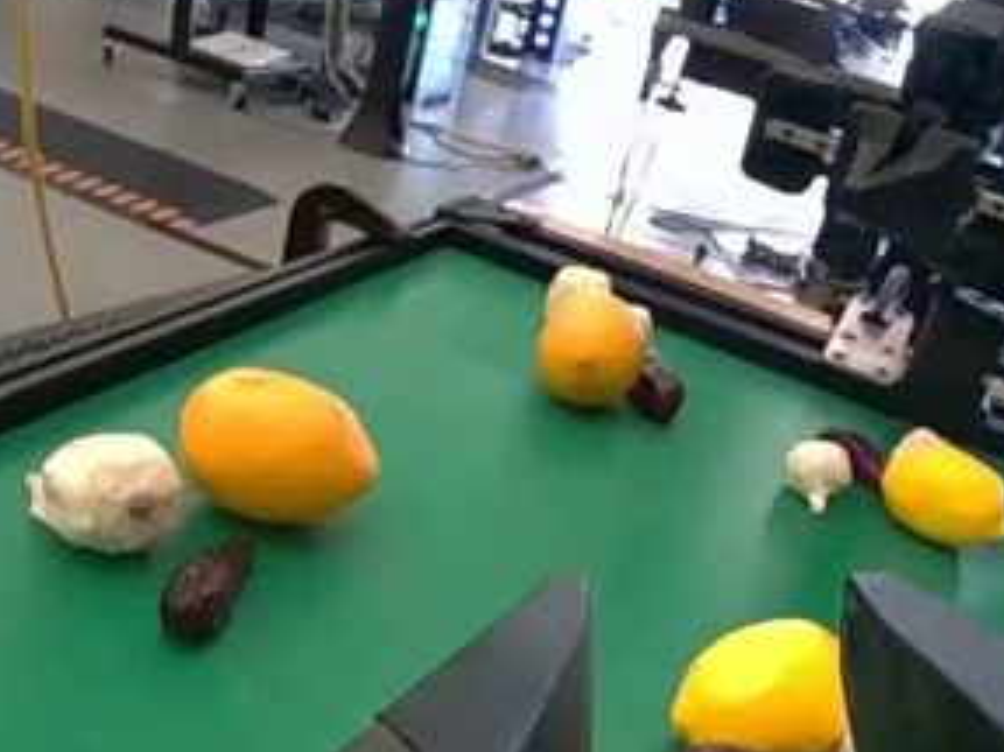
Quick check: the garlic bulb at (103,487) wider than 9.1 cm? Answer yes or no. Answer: No.
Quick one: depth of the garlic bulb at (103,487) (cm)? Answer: 38.7 cm.
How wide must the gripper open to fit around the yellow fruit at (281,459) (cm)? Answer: 7.0 cm.
